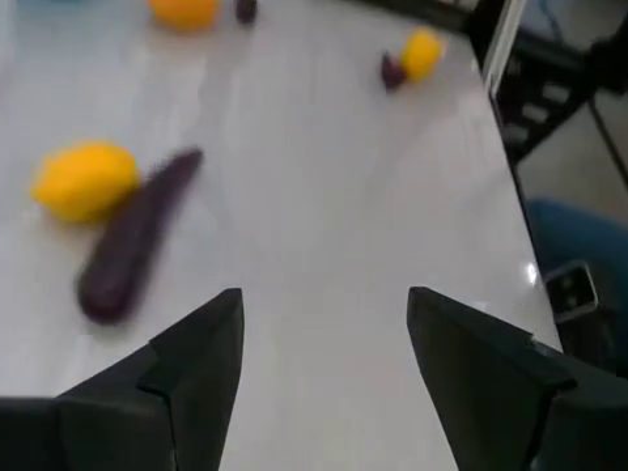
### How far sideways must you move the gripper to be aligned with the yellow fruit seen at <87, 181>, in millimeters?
Left by 137 millimeters.

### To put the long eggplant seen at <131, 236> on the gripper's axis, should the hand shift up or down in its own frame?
Down.

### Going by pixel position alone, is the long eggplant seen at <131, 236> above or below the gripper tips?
Above.

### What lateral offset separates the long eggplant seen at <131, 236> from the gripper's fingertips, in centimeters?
Left by 10.6 centimeters.

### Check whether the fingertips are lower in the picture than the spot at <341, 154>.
Yes.

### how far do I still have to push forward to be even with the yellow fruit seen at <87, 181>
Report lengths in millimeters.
170 millimeters.

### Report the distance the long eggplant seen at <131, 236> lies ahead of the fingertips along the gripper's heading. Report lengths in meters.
0.151 meters.

